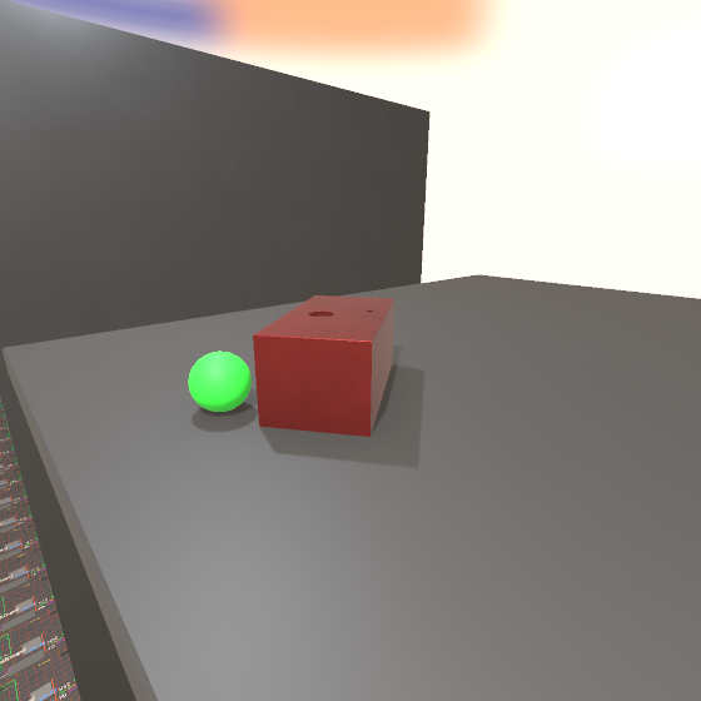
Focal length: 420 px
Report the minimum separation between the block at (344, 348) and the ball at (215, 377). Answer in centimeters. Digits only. 1.4
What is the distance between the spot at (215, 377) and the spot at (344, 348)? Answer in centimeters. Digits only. 9.1
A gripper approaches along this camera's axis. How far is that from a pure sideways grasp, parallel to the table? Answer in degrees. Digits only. 17
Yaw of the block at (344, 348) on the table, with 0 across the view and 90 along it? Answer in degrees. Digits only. 79
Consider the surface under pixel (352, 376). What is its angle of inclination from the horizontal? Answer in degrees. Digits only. 90
